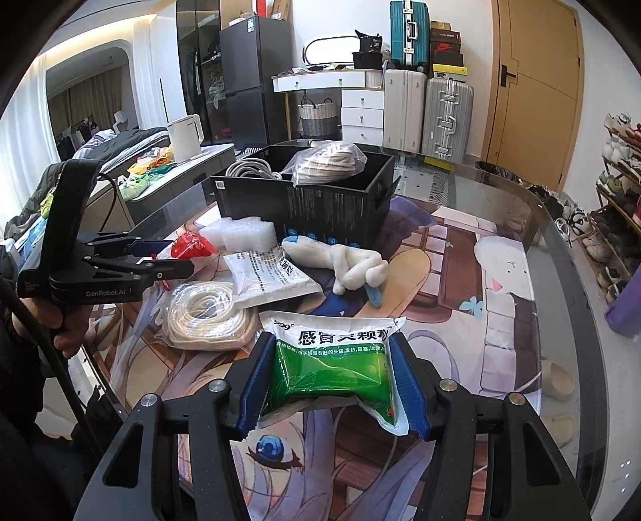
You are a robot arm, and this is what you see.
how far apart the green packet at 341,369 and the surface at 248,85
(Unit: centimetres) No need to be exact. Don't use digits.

Two hundred fifty centimetres.

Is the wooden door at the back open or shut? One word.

Shut

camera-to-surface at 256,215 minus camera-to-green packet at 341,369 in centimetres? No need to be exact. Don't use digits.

Fourteen centimetres.

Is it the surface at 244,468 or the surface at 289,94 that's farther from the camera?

The surface at 289,94.

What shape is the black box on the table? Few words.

Rectangular, open-topped

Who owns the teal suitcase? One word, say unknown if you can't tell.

Unknown

